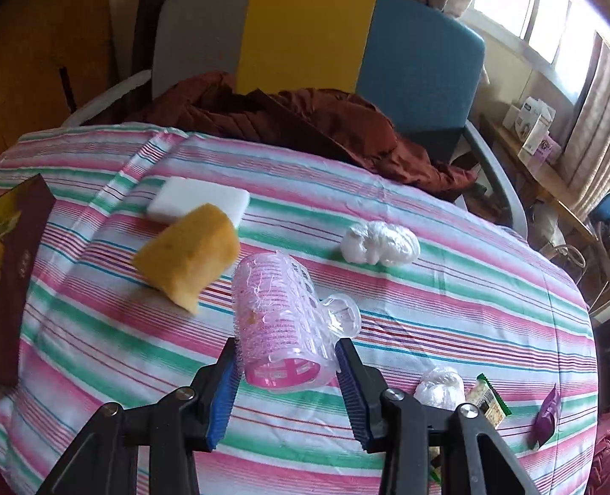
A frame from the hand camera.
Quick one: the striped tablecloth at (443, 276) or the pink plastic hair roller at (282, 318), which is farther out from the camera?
The striped tablecloth is farther.
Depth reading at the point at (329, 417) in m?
Close to 0.165 meters.
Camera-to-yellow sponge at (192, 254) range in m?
I'd estimate 0.171 meters.
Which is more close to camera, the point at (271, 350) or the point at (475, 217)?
Looks like the point at (271, 350).
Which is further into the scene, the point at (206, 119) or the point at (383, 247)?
The point at (206, 119) is further.
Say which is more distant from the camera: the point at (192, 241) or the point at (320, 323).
The point at (192, 241) is further.
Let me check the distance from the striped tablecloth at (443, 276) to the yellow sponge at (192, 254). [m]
About 0.255 meters.
